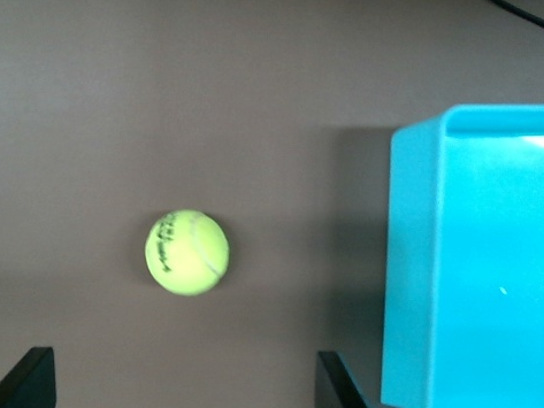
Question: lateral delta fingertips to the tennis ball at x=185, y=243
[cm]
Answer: From here, 1.2 cm left.

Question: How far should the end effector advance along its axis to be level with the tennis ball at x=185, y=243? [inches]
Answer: 7.0 in more.

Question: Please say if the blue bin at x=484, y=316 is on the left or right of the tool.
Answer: Right, judging by the image.

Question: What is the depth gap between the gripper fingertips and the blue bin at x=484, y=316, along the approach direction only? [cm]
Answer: 25.5 cm or so.

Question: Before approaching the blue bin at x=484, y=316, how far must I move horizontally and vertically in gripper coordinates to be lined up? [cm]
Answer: Go 27.3 cm right and 8.6 cm down.

